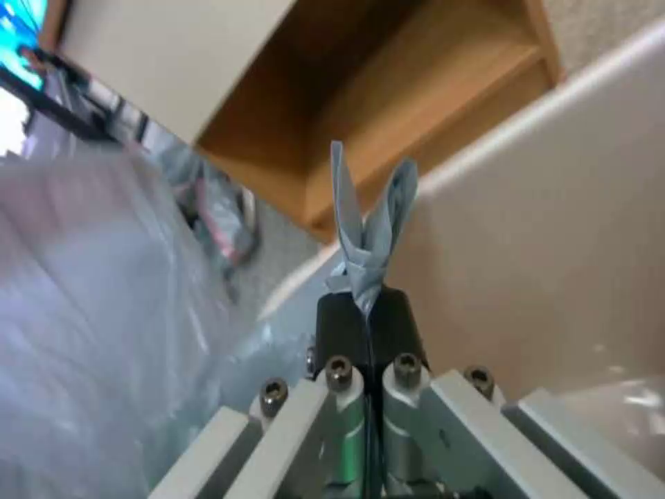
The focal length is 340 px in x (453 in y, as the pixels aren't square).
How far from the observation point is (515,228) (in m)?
0.178

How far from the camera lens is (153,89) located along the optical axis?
0.380 m

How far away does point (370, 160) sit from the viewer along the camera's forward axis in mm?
493

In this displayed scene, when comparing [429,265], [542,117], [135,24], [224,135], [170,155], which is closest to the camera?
[542,117]

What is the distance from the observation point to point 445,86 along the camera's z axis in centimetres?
43.2

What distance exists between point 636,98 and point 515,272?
84 millimetres

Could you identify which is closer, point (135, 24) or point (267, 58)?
point (135, 24)

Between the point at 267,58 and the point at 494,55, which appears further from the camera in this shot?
the point at 267,58

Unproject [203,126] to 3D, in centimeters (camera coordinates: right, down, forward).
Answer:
(-16.2, -11.7, 41.9)

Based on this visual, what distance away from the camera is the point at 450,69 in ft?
1.421

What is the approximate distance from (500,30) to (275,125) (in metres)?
0.350

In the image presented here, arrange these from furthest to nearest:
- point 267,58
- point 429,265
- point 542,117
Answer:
point 267,58
point 429,265
point 542,117

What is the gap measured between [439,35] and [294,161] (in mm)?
272

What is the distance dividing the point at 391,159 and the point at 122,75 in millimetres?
332

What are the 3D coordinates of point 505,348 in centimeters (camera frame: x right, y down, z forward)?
(12.0, 5.1, 23.4)

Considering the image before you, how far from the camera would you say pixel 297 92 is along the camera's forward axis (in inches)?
25.94

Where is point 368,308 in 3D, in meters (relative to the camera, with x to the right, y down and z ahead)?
(0.012, 0.015, 0.117)

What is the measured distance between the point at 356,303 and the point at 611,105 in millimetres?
122

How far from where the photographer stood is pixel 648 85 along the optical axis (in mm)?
130

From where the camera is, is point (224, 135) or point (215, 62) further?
point (224, 135)

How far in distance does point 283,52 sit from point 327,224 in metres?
0.281

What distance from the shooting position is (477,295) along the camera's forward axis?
0.209m

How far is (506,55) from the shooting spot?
1.256 ft
